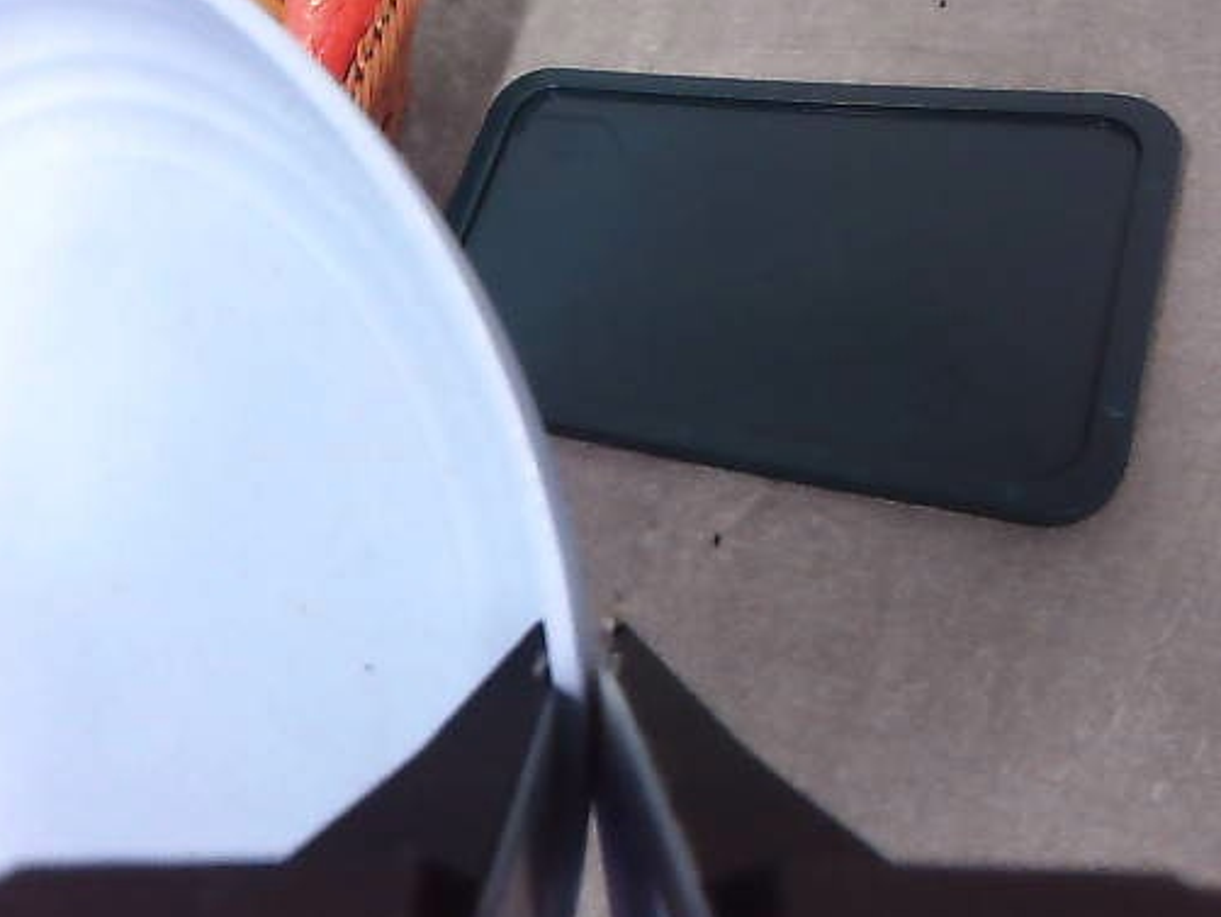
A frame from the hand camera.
I need the length of the dark tray. Answer in a sentence.

That's around 26.9 centimetres.

Out of the plate near 173,514 and the dark tray, which is closer in? Tell me briefly.

Looks like the plate.

